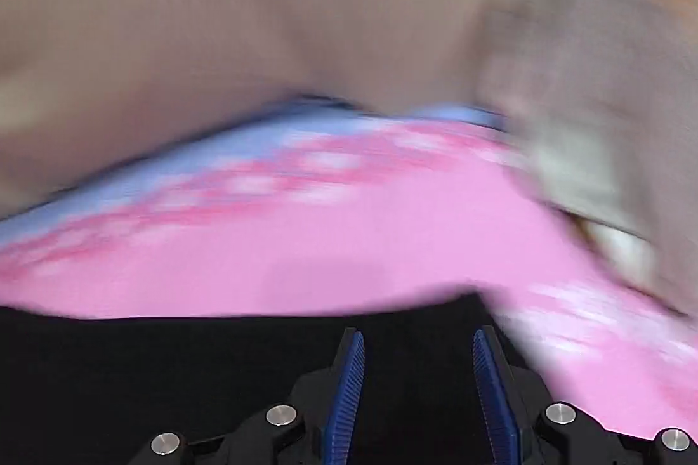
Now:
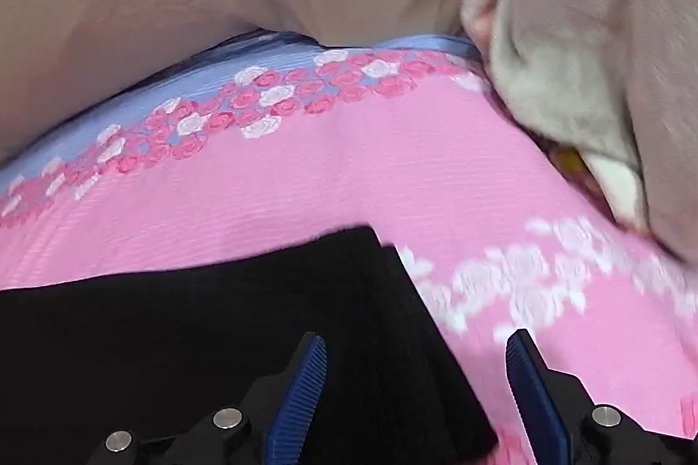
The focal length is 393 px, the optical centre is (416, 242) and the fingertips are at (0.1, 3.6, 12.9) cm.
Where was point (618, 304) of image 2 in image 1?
[610, 351]
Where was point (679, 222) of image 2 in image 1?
[674, 280]
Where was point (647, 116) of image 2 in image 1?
[648, 191]
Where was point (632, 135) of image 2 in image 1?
[638, 208]
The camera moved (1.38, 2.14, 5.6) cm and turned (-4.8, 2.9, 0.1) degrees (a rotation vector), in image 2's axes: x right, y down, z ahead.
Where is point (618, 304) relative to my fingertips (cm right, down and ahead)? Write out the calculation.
Match in image 1: (610, 351)
Lens distortion: too large to triangulate
Depth ≈ 17.6 cm
Right of the camera ≈ 10.1 cm
Down from the camera ≈ 3.1 cm
From the fingertips = (right, down, depth) - fingertips = (10.1, 3.1, 17.6) - (0.1, 3.6, 12.9) = (10.0, -0.5, 4.7) cm
Between the fingers? no
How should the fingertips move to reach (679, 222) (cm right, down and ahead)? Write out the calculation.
Match in image 1: (674, 280)
Lens distortion: too large to triangulate
Depth ≈ 23.3 cm
Right of the camera ≈ 18.6 cm
Down from the camera ≈ -1.4 cm
From the fingertips = (right, down, depth) - fingertips = (18.6, -1.4, 23.3) - (0.1, 3.6, 12.9) = (18.5, -5.0, 10.4) cm
Between the fingers? no
